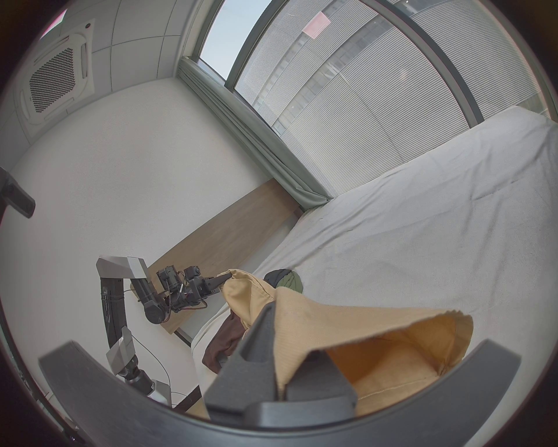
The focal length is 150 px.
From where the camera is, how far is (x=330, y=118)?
1.01 meters

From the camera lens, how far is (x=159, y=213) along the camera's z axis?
890mm

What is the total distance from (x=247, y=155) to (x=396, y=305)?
5.266 feet

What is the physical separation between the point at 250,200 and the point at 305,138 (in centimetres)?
73.6

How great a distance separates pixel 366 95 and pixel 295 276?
1.25 metres

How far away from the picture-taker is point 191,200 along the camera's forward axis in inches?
40.86

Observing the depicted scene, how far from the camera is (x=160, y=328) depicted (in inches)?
25.08

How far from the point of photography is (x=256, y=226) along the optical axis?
3.979 ft

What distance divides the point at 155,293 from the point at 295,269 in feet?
1.80

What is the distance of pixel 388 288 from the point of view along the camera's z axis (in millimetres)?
278

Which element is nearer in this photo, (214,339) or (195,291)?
(195,291)

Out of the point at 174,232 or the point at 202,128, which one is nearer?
the point at 174,232

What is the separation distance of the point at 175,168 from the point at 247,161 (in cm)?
68.3

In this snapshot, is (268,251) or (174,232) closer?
(174,232)

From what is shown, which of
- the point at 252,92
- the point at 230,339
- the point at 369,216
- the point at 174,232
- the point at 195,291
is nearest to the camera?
the point at 195,291

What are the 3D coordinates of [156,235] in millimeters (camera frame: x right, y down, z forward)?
(-816, 80, 835)

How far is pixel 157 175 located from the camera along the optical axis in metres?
0.94

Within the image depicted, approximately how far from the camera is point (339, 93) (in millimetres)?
852

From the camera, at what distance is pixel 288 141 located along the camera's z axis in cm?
133.5

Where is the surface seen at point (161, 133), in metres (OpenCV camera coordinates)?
(-1.064, -0.821, 1.020)

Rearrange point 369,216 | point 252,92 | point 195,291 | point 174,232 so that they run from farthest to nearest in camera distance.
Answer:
point 252,92
point 174,232
point 369,216
point 195,291

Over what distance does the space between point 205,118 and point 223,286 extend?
5.718ft

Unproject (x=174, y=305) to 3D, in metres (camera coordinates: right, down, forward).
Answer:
(-0.300, 0.235, 0.349)
